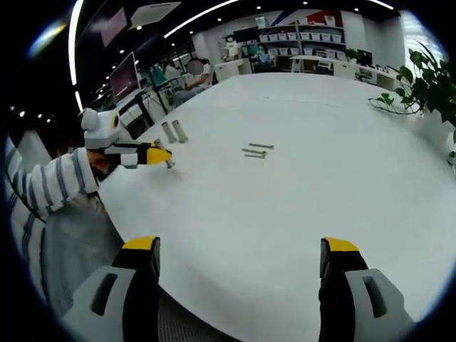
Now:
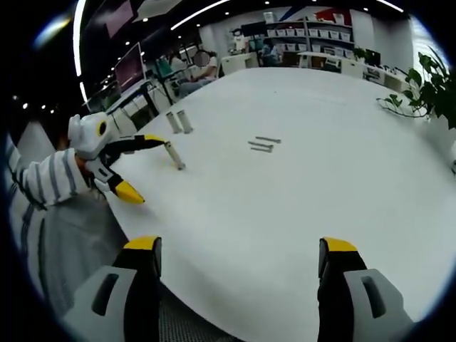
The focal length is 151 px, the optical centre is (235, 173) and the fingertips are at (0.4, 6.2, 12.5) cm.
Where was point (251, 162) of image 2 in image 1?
[246, 168]
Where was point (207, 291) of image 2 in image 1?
[207, 292]
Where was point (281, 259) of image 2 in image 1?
[279, 262]
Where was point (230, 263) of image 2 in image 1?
[227, 266]
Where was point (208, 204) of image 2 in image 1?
[205, 210]
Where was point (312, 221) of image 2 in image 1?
[308, 223]
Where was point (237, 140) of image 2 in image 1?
[232, 148]
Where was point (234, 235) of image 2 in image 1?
[230, 239]
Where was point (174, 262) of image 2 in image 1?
[174, 265]
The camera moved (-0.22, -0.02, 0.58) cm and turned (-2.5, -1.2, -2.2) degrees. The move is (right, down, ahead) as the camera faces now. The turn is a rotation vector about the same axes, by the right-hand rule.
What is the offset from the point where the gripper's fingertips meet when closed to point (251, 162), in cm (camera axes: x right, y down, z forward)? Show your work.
Same point in image 1: (246, 168)
Lens distortion: small
With the camera's turn undone = (246, 168) rotated by (2.5, 1.2, 2.2) degrees = (250, 162)
Shift in x = 250 - 251 = -1 px, too small to triangulate
Depth: about 25.7 cm
Right of the camera = (x - centre x) * depth / focal length = (251 - 235) * 25.7 / 151 = 2.7 cm
Down from the camera = (y - centre y) * depth / focal length = (162 - 173) * 25.7 / 151 = -1.9 cm
From the fingertips = (right, down, depth) - fingertips = (2.7, -1.9, 25.7) - (0.4, 6.2, 12.5) = (2.3, -8.1, 13.2) cm
Between the fingers? no
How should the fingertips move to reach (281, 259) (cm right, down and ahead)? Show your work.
Same point in image 1: (279, 262)
Lens distortion: too large to triangulate
Depth: about 14.4 cm
Right of the camera: about 5.2 cm
Down from the camera: about 9.7 cm
From the fingertips = (right, down, depth) - fingertips = (5.2, 9.7, 14.4) - (0.4, 6.2, 12.5) = (4.8, 3.5, 1.9) cm
Between the fingers? no
